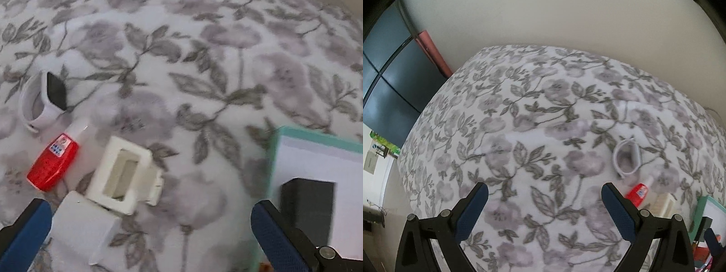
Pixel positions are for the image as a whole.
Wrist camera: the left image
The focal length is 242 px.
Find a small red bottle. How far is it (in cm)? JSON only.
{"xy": [53, 163], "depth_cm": 18.9}
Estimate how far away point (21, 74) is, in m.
0.256
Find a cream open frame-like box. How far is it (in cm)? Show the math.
Location: (124, 175)
Edge pixels: (114, 211), (143, 148)
Apparent span = √((143 − 114)² + (211 − 148)²) = 69 px
Real span ≈ 5.2 cm
Depth = focal length × real span / apparent span = 242 × 5.2 / 69 = 18.2 cm
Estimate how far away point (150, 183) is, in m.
0.168
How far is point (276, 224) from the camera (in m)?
0.084
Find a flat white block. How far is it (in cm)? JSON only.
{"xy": [84, 228], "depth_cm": 15.7}
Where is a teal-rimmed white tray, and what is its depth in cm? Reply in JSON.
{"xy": [274, 166], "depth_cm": 15.8}
